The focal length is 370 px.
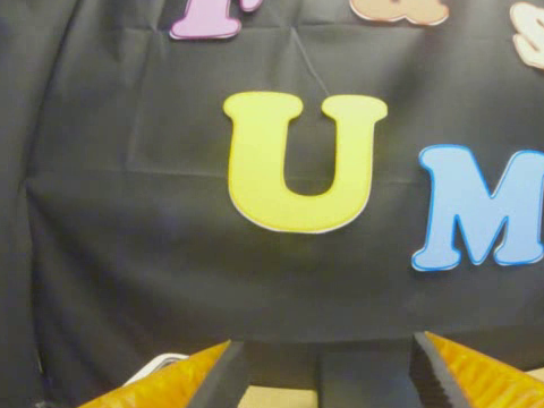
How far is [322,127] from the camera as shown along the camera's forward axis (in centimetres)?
76.8

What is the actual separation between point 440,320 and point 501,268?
0.198 metres

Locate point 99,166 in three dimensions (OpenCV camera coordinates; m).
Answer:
(-0.405, -0.092, 0.773)

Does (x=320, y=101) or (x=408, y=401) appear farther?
(x=320, y=101)

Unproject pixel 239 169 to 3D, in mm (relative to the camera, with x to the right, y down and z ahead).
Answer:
(-69, -81, 757)

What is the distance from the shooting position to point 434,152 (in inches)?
28.57

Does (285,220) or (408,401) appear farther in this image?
(285,220)

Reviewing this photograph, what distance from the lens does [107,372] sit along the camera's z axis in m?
0.789

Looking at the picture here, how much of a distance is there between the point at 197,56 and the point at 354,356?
819mm

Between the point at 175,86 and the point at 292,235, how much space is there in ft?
1.547

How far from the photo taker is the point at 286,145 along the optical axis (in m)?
0.774

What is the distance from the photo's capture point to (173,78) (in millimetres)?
793

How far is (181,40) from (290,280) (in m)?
0.696

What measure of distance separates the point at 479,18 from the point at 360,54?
0.375 metres

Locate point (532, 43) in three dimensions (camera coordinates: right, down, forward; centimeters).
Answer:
(69.8, -49.1, 70.6)

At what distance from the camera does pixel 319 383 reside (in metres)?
0.526

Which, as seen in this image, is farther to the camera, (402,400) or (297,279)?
(297,279)

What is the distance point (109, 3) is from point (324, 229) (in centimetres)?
91.9

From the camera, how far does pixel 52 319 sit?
0.779 meters

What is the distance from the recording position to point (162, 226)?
76.1cm

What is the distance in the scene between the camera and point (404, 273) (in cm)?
72.8
